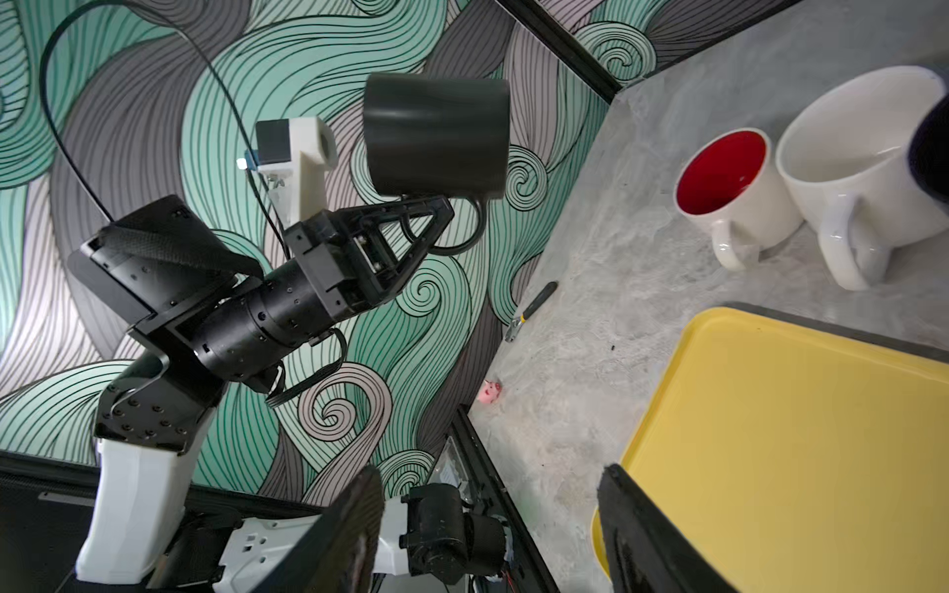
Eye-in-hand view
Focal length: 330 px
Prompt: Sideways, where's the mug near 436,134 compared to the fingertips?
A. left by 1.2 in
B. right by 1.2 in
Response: A

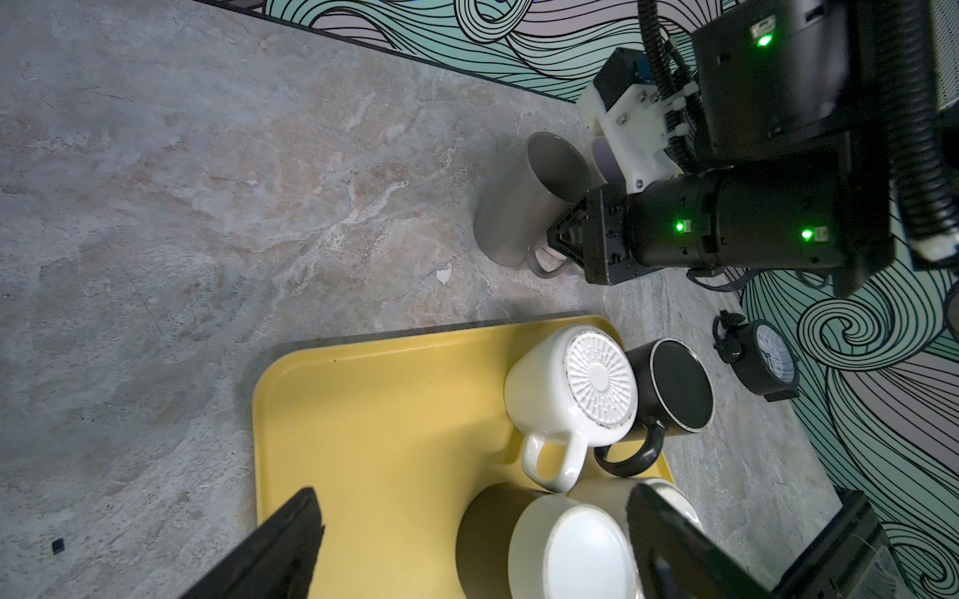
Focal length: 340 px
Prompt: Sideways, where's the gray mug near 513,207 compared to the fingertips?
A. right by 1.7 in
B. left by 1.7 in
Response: A

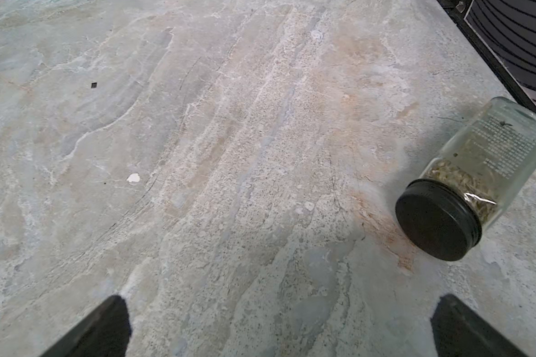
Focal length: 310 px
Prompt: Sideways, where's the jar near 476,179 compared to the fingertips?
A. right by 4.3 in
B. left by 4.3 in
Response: A

